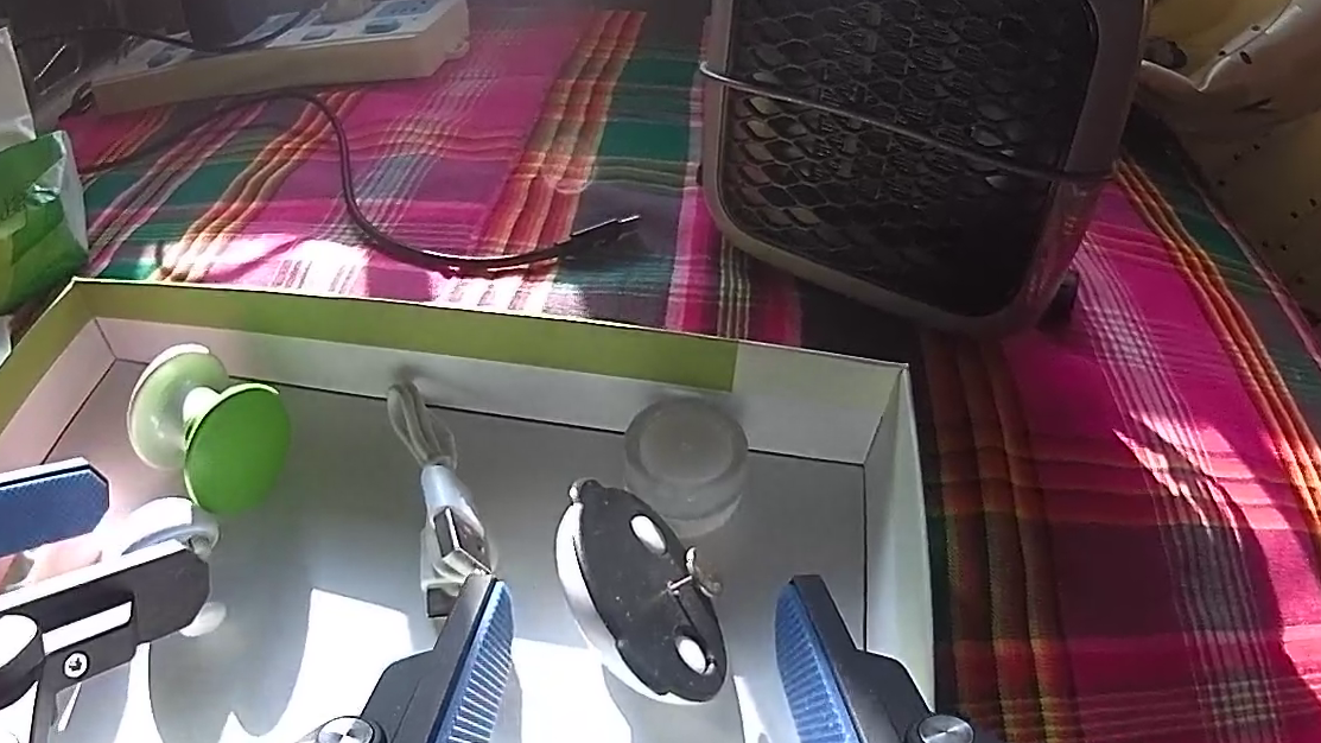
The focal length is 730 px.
Length of the black oval disc (longest side)?
A) 0.075 metres B) 0.124 metres C) 0.046 metres
Answer:
C) 0.046 metres
At what distance from the camera does the black oval disc appear?
A) 0.182 metres B) 0.122 metres
Answer:
B) 0.122 metres
